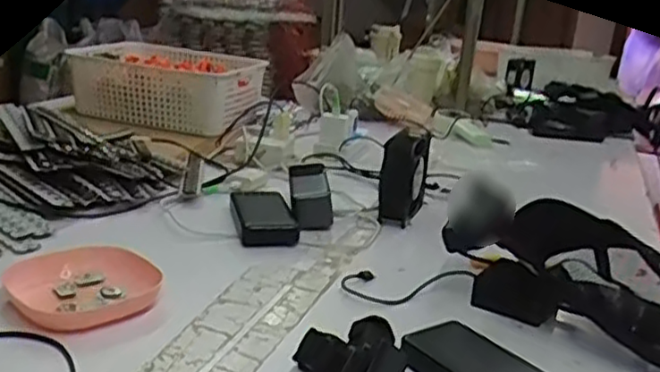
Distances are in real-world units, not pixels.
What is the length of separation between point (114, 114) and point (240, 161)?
0.381m

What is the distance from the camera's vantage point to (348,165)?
129.0cm

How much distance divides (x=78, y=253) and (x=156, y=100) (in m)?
0.718

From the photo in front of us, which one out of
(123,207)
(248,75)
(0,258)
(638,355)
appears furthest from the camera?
(248,75)

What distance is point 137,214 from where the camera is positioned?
0.938m

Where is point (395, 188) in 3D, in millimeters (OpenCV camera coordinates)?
(95, 3, 998)

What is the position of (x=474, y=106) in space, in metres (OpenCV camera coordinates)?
(0.468, -0.256, 2.245)

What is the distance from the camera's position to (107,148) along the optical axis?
3.303 ft

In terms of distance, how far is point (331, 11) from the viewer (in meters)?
2.258

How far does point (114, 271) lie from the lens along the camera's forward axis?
74.2 cm

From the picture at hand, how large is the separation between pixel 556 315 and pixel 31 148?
719 millimetres

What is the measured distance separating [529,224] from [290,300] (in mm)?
303

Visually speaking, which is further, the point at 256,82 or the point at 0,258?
the point at 256,82

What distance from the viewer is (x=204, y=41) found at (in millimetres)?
2001

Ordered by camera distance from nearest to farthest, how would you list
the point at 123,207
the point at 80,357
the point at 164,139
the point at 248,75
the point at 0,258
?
the point at 80,357 < the point at 0,258 < the point at 123,207 < the point at 164,139 < the point at 248,75

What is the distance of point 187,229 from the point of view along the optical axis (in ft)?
2.977

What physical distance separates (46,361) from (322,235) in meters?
0.425

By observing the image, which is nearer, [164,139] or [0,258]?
[0,258]

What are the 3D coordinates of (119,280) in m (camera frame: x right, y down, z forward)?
(-0.222, 0.099, 0.731)

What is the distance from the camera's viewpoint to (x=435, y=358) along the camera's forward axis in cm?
60.4

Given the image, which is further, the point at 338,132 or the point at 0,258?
the point at 338,132

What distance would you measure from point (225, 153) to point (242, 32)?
27.73 inches

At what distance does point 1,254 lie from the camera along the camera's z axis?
30.75 inches
